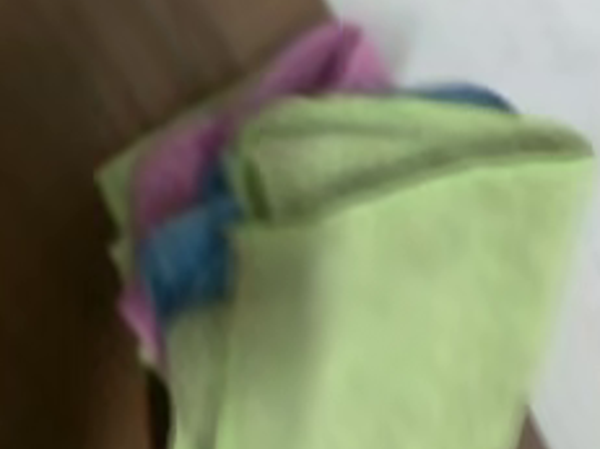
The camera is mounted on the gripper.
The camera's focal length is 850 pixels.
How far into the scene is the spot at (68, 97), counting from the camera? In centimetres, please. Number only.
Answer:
30.3
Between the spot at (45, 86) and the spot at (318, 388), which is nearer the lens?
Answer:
spot at (318, 388)
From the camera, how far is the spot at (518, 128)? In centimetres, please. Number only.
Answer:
28.2
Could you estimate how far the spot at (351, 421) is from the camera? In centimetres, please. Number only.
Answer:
27.0
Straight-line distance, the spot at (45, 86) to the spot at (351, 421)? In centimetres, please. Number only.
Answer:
15.7
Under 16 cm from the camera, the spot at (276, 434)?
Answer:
no
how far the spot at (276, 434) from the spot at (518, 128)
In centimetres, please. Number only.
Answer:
12.7
